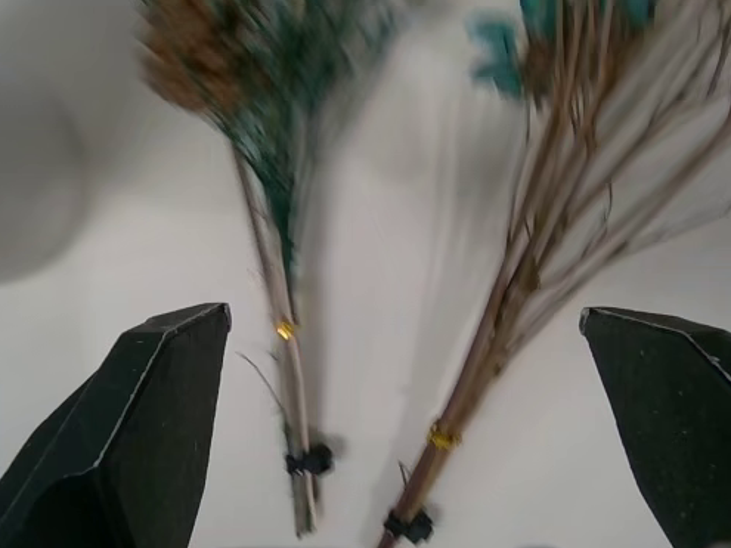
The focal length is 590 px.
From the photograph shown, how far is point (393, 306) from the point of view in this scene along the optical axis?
0.184m

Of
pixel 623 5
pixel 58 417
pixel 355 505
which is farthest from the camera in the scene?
pixel 355 505

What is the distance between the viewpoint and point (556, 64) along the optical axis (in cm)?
15.6

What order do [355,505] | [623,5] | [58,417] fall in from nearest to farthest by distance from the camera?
[58,417], [623,5], [355,505]

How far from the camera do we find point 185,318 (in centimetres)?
8.7

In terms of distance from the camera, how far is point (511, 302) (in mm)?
167

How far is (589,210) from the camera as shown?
0.163 meters

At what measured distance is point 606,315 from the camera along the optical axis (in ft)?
0.327

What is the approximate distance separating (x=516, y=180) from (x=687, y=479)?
4.21 inches

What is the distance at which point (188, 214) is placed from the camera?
19.0cm

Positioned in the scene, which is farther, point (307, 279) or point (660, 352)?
point (307, 279)

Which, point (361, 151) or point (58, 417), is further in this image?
point (361, 151)

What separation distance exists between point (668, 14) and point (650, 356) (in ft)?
0.343

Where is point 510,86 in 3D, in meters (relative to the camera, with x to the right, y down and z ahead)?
(0.042, -0.054, 0.168)

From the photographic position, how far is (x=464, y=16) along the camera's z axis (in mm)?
168

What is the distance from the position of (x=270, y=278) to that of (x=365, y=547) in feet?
0.311

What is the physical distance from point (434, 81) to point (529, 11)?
0.032 meters

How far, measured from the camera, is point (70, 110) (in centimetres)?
18.8

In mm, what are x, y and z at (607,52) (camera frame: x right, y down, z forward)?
(63, -58, 151)

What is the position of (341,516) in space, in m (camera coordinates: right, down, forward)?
(-0.008, 0.080, 0.194)

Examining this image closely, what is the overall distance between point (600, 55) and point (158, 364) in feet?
0.446

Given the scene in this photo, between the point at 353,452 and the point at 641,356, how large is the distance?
0.121 m
